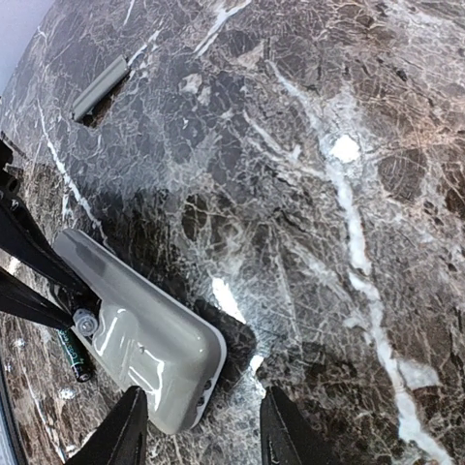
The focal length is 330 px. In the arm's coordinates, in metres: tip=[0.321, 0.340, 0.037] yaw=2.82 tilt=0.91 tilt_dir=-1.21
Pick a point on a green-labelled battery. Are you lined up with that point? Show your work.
Green-labelled battery: at (74, 349)
Where the gripper would land, going straight down: (246, 386)
Offset right in the image: about -0.118 m
Offset up in the image: about 0.001 m
Image right, in the arm's axes = (cos(yaw), sin(yaw)) = (cos(2.82), sin(2.82)) = (-0.949, 0.316)
Image up, in the arm's axes = (-sin(yaw), cos(yaw)) = (-0.316, -0.949)
Move = offset right * image right + offset up * image up = -0.118 * (-0.949, 0.316) + 0.001 * (-0.316, -0.949) = (0.112, -0.038) m
Target = tip + move = (0.321, 0.340) + (0.112, -0.038) = (0.433, 0.302) m
Length of the move = sqrt(0.112^2 + (-0.038)^2) = 0.118 m
Lined up (within 0.02 m)? 0.118 >= 0.02, so no
